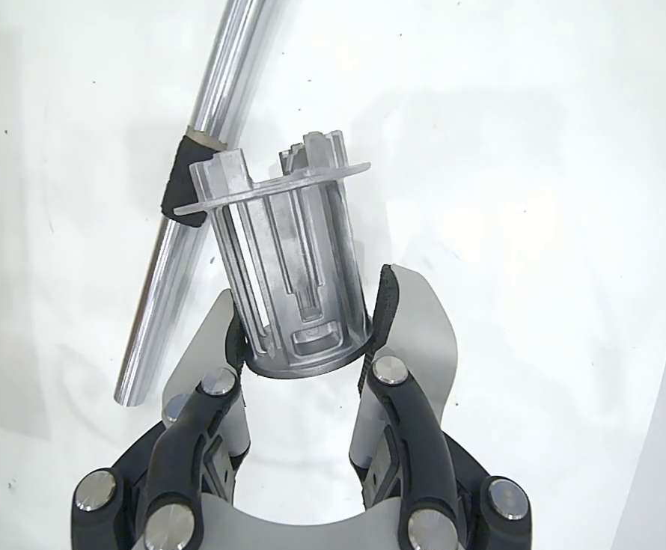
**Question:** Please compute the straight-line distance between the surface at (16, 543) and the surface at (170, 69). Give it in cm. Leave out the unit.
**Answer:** 34.7

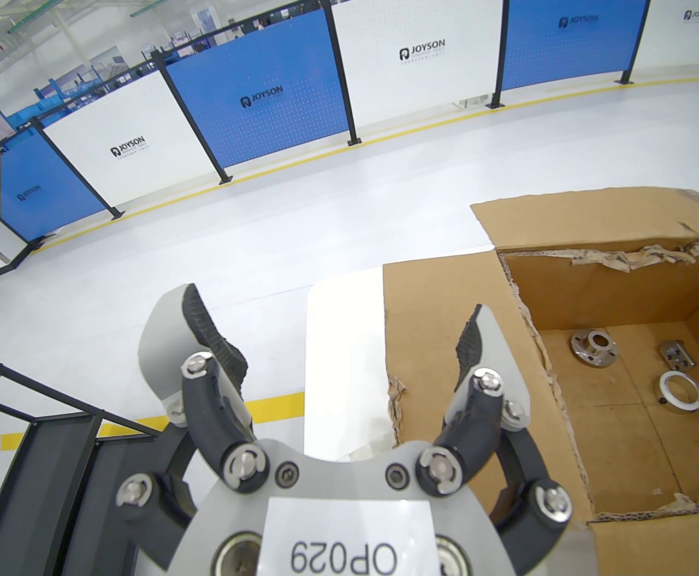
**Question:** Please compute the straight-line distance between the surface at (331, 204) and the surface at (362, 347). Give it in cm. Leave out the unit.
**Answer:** 173.0

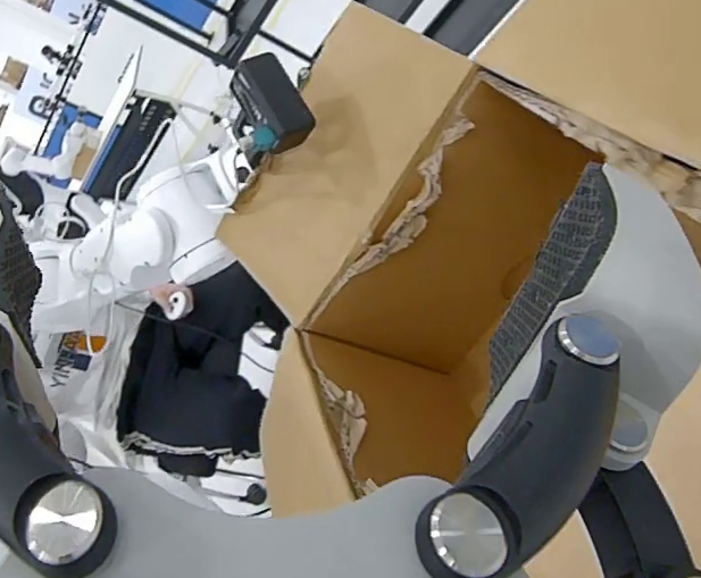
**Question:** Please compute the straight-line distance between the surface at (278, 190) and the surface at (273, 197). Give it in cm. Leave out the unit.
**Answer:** 0.8

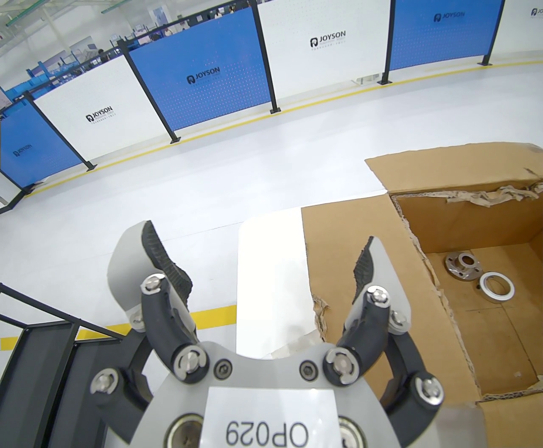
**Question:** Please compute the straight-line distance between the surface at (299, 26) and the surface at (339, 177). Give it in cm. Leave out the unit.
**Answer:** 186.0

